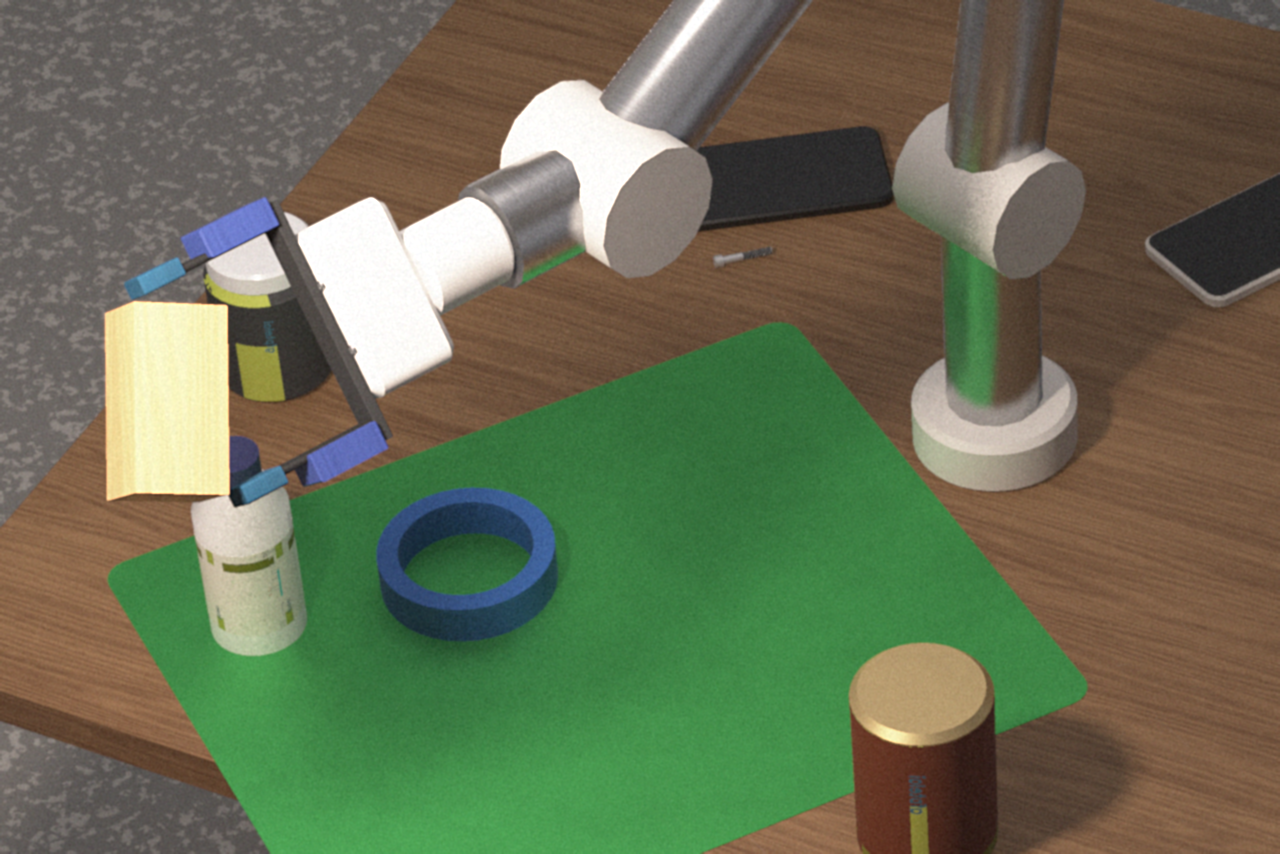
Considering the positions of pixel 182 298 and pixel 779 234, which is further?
pixel 182 298

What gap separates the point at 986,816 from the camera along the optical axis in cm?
250.6

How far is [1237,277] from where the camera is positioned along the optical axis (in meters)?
2.857

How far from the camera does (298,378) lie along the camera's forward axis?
2829mm

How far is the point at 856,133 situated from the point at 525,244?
676 mm

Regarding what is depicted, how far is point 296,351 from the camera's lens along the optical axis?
2816mm

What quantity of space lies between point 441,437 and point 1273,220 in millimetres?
515

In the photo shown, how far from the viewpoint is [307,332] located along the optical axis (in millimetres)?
2814

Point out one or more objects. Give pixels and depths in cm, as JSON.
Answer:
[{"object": "bottle", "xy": [250, 563], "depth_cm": 263.8}, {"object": "block", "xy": [167, 402], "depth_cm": 226.1}]

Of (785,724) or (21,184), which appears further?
(21,184)

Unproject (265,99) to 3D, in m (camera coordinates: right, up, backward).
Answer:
(-0.314, 0.275, -4.077)

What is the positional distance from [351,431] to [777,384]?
558 millimetres

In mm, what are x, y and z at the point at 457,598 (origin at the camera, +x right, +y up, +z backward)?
(-100, -94, -2672)

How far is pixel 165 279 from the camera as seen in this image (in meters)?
2.277

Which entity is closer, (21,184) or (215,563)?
(215,563)

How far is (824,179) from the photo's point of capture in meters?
2.952

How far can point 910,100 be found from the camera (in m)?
3.019

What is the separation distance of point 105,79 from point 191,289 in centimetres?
30.0
